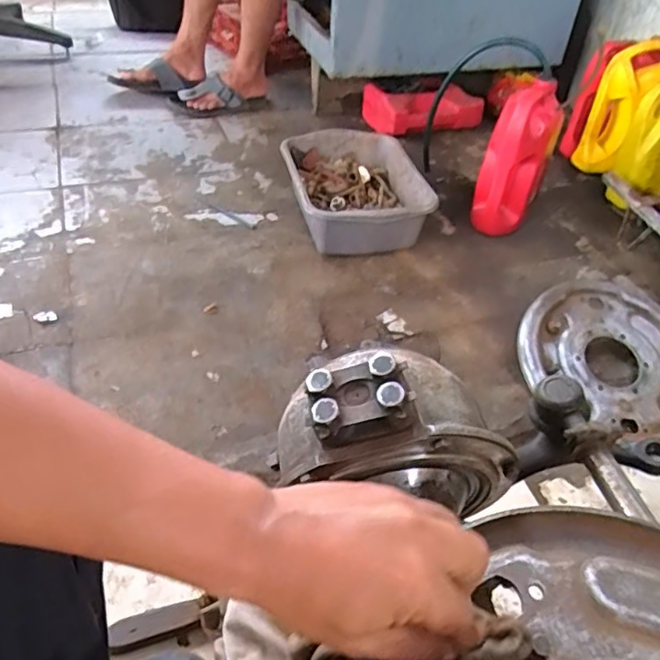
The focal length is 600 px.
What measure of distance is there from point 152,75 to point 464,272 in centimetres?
93.8

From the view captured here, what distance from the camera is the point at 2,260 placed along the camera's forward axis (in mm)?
1077

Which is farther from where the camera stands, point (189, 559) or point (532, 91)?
point (532, 91)

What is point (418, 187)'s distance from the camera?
1.156 m

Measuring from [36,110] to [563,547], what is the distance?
60.23 inches

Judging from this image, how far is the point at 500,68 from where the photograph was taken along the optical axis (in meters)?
1.399

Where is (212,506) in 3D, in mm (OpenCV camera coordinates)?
(-53, 80, 272)

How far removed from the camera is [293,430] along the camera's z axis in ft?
1.528

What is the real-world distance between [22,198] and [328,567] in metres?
1.191

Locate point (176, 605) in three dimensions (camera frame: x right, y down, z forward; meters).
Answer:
(-0.171, 0.307, 0.668)

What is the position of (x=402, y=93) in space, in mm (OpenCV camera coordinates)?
(173, -562, 1424)

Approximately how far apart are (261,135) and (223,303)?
60.8cm

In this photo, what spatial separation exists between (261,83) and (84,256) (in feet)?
2.231

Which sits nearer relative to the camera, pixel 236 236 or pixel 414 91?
pixel 236 236

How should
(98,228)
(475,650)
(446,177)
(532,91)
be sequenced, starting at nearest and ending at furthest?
1. (475,650)
2. (532,91)
3. (98,228)
4. (446,177)

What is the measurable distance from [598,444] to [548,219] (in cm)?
90.1

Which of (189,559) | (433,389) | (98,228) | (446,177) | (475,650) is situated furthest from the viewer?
(446,177)

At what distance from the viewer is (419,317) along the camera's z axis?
3.432 ft

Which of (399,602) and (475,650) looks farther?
(475,650)

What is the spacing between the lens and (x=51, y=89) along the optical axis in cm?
153.4

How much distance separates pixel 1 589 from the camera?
0.294 metres

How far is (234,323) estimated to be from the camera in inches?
39.81

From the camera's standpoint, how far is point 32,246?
111.0 cm
